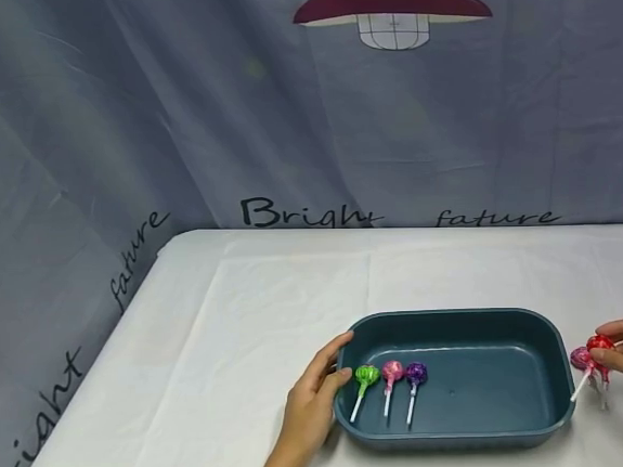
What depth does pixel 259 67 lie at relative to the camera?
62.8 cm

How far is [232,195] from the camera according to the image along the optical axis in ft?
2.741

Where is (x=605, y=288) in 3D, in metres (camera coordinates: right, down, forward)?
(0.388, 0.083, 0.621)

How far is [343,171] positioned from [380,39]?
217 mm

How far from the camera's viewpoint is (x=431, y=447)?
0.515 m

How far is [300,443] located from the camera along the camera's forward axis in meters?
0.502

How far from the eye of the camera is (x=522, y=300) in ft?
2.088

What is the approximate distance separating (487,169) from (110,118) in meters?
0.488

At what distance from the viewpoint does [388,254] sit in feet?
2.500

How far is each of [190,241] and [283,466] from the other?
1.550 ft

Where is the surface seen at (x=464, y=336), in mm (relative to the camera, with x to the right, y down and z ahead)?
(184, 139, 601)

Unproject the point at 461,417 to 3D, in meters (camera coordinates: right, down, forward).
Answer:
(0.161, 0.223, 0.538)

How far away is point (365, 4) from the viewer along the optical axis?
0.538 meters

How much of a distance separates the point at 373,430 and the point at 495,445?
0.130 m

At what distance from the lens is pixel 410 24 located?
0.542 m

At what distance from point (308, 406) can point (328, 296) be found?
22.1 centimetres

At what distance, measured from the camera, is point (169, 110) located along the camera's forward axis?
725 millimetres

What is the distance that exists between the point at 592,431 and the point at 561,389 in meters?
0.057
